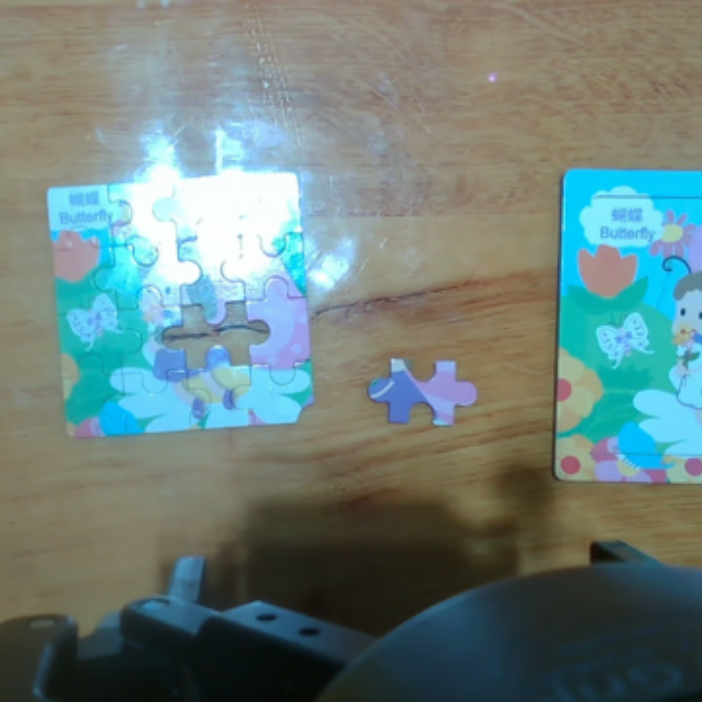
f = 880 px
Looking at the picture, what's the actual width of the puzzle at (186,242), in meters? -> about 0.120 meters
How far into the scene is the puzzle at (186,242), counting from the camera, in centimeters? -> about 42.4 centimeters
